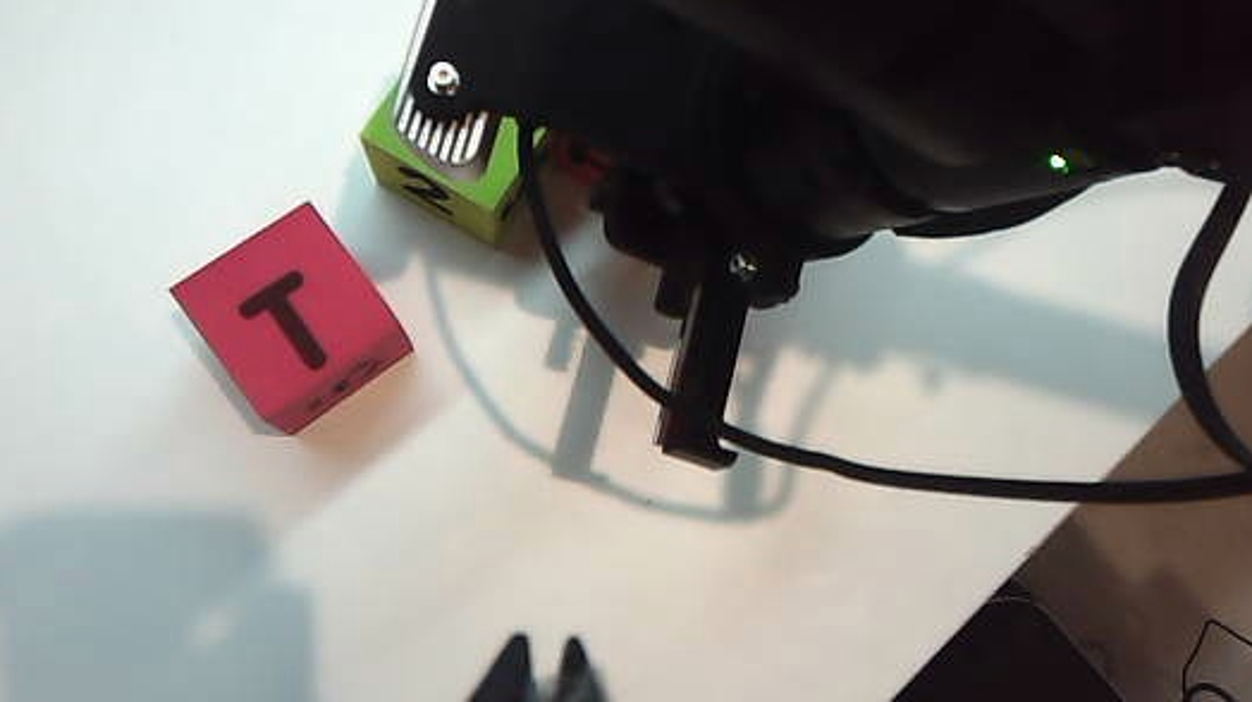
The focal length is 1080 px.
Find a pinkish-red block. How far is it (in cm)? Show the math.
Pixel: (302, 328)
Opposite edges: (242, 245), (346, 396)
Apparent size = √((346 - 242)² + (396 - 245)²) = 183 px
True size ≈ 5.9 cm
Depth = focal length · true size / apparent size = 1080 · 5.9 / 183 = 34.8 cm
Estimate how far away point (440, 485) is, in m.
0.377
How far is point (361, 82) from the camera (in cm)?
41.1
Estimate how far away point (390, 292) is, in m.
0.392
